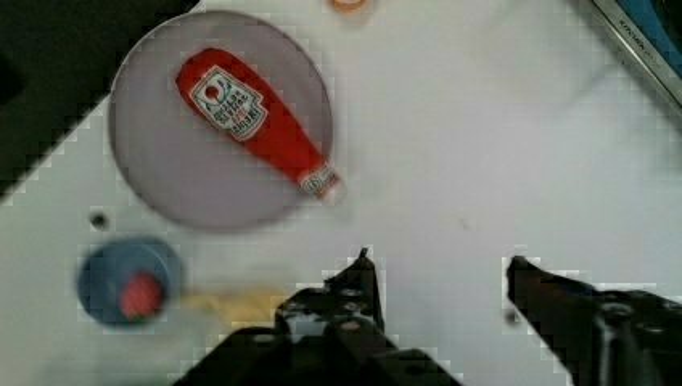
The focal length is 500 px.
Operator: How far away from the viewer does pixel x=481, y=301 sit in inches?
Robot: 22.8
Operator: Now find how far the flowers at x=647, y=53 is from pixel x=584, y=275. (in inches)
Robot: No flowers visible
